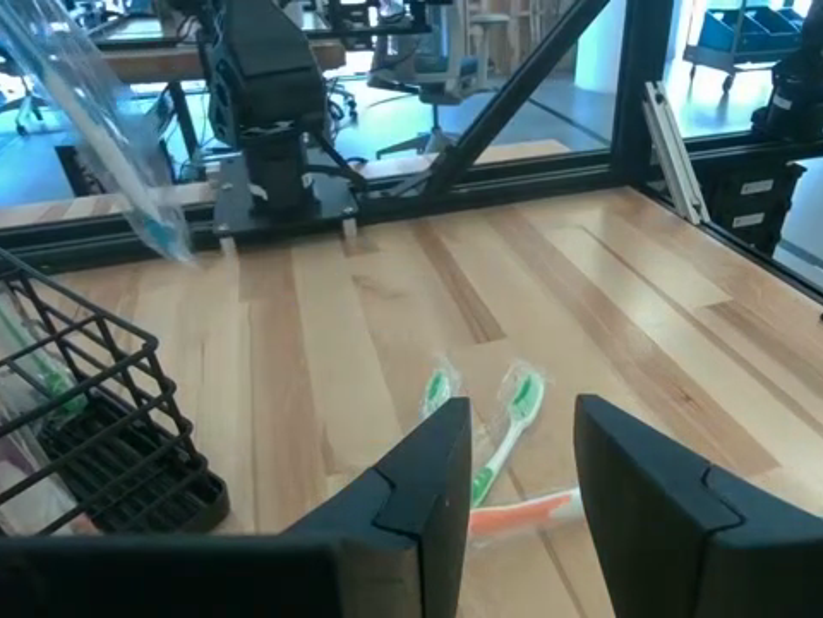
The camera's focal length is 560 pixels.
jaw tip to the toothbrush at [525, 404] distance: 21.4 cm
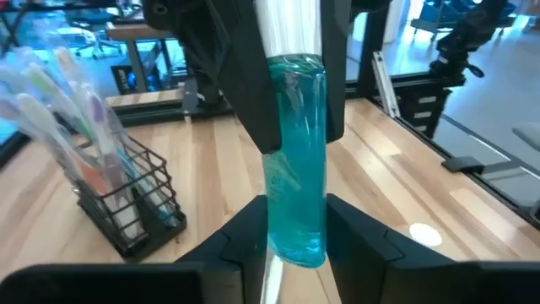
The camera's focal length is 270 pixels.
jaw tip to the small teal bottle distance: 2.6 cm
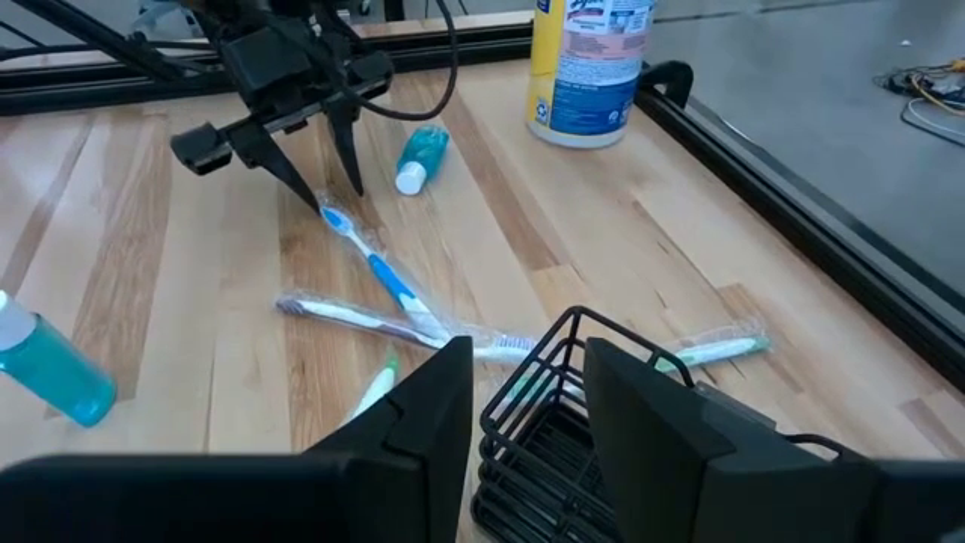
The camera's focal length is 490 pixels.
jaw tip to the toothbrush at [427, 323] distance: 22.6 cm
